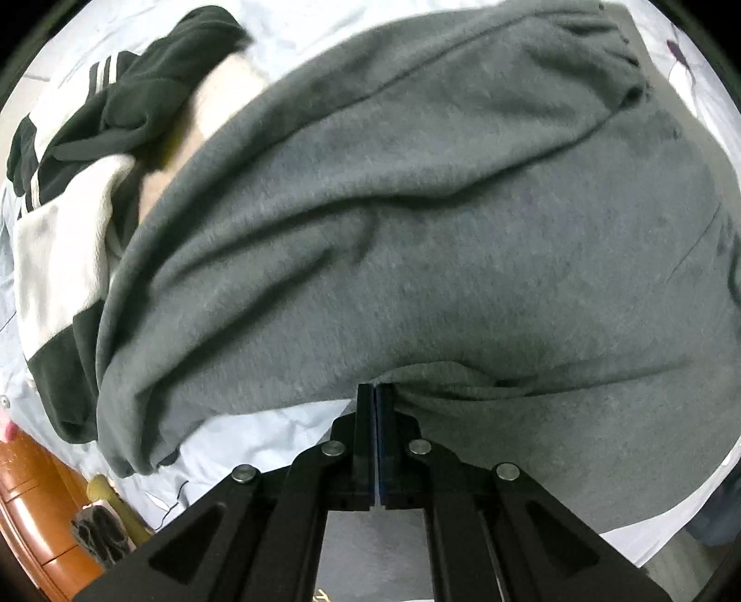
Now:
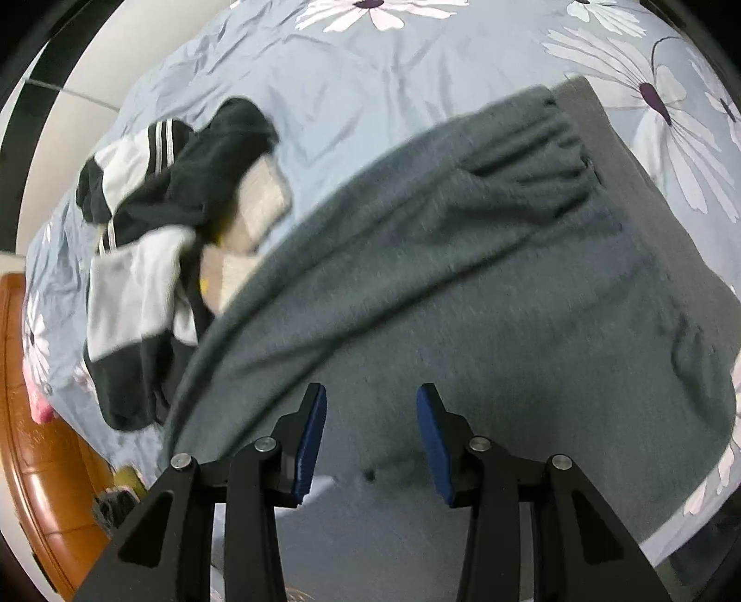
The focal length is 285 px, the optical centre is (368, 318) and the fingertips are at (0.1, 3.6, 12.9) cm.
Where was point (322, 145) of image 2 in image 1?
[317, 34]
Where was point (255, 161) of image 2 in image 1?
[221, 63]
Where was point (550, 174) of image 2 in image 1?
[619, 55]
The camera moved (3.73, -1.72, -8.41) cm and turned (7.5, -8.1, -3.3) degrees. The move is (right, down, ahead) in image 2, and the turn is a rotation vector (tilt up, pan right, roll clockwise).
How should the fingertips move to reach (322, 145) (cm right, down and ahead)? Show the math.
Same point in image 1: (317, 34)
Lens distortion: too large to triangulate
Depth by eye ≈ 23.0 cm
Right of the camera ≈ -4.3 cm
Down from the camera ≈ -16.4 cm
From the fingertips = (right, down, depth) − fingertips = (-4.3, -16.4, 23.0) − (0.1, 3.6, 12.9) = (-4.4, -20.0, 10.1) cm
Would the fingertips close on that exact spot? no
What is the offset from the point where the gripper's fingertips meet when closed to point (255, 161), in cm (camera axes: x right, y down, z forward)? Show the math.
Same point in image 1: (221, 63)
Lens distortion: too large to triangulate
Depth by eye ≈ 25.0 cm
Right of the camera ≈ -11.9 cm
Down from the camera ≈ -16.5 cm
From the fingertips = (right, down, depth) − fingertips = (-11.9, -16.5, 25.0) − (0.1, 3.6, 12.9) = (-12.0, -20.1, 12.1) cm
Would the fingertips close on that exact spot? no
